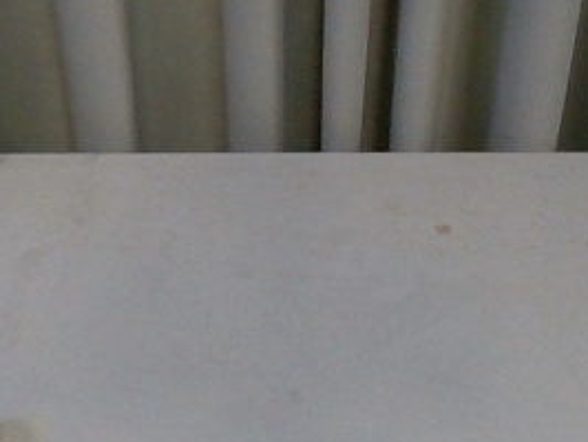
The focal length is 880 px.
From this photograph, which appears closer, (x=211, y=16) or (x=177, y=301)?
(x=177, y=301)

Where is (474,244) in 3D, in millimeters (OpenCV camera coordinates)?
(94, 12, 468)

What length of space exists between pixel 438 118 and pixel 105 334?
0.28 metres

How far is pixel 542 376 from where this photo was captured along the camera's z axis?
376mm

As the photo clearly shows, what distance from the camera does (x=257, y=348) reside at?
1.287 ft

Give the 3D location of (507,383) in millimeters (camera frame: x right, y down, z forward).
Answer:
(89, 68, 373)

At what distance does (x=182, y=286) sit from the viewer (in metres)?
0.43

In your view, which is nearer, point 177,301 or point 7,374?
point 7,374

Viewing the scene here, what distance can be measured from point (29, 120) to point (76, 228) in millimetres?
157

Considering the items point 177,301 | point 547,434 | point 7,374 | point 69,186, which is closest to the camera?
point 547,434

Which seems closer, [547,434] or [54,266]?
[547,434]

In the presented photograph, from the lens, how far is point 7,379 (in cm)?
37.2

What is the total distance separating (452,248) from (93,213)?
20.0cm

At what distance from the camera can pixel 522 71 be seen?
556 mm

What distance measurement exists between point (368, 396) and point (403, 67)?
25.8cm

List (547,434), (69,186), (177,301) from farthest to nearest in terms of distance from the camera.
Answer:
(69,186)
(177,301)
(547,434)

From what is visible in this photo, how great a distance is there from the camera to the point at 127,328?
40.3 cm

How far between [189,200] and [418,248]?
13.8cm

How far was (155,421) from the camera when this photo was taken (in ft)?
1.15

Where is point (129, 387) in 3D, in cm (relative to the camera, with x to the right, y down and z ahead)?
(-7.0, 7.1, 36.8)

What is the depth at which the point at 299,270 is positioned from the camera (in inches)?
17.56

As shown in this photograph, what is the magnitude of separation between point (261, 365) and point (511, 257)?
15.3 centimetres

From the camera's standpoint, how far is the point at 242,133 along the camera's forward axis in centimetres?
58.9
